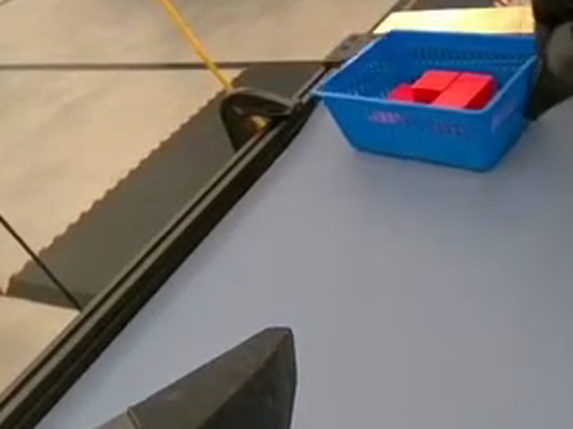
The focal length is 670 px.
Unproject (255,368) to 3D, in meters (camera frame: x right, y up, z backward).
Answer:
(-0.004, -0.021, -0.090)

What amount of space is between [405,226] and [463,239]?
4.4 cm

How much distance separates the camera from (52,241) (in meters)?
2.331

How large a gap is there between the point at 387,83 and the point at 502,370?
0.330 m

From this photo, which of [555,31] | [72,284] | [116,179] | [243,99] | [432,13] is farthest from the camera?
[116,179]

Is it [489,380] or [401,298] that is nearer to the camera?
[489,380]

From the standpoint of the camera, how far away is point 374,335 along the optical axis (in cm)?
37.1

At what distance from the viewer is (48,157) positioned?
9.525ft

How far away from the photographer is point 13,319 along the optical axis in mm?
2046

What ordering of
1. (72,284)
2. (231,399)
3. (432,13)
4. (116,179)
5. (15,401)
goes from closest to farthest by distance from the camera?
(231,399), (15,401), (432,13), (72,284), (116,179)

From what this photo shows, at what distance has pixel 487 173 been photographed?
459 millimetres

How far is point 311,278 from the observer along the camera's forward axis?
430mm

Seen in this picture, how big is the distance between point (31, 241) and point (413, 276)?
217.3 cm

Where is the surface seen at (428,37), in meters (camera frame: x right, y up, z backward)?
(0.119, 0.147, -0.550)

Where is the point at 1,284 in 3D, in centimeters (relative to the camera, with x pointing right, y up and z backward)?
(-85.8, -22.0, -222.3)

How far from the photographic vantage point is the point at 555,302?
0.344m

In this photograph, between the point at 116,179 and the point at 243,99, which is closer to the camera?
the point at 243,99

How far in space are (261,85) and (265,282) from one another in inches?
96.42

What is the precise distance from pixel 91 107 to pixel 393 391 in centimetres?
306.4

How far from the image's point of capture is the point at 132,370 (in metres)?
0.416

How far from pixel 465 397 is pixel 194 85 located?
287.1cm

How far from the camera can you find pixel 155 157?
8.536 ft

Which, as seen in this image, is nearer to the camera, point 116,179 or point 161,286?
point 161,286
